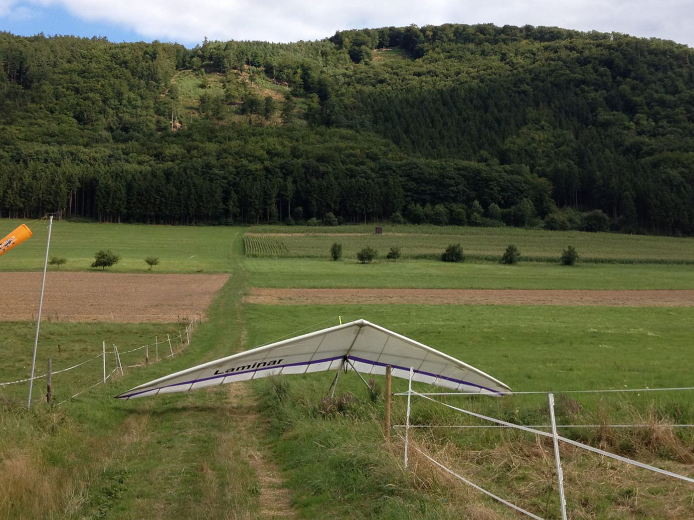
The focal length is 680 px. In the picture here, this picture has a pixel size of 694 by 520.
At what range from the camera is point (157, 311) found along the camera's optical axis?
40.6 m

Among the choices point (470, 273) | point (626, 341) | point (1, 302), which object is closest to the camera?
point (626, 341)

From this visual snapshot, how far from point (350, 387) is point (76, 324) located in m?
20.1

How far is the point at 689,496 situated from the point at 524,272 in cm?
6371

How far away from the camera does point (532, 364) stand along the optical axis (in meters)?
23.6

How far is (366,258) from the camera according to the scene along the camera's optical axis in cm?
7666

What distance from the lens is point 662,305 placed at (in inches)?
1791

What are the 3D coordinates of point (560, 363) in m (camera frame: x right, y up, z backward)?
(7.54, -3.65, -23.77)

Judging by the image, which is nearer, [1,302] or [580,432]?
[580,432]

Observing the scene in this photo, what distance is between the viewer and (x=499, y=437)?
1221 centimetres

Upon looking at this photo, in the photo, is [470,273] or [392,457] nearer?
[392,457]

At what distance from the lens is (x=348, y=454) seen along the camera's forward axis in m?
10.9

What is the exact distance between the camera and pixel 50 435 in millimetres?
12710

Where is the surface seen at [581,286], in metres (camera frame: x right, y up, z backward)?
(20.22, -2.31, -58.08)

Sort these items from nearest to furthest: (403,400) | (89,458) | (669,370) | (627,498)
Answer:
(627,498) → (89,458) → (403,400) → (669,370)

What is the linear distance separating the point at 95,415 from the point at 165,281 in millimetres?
42024

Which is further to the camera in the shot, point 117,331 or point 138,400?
point 117,331

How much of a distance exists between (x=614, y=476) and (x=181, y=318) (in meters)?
30.2

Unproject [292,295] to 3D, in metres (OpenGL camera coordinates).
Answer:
(-3.77, -2.51, -47.99)

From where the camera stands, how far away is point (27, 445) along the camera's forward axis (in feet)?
38.2

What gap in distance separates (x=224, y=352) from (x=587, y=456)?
1712 cm

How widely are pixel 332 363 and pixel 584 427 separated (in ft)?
20.7

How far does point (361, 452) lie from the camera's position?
1083cm
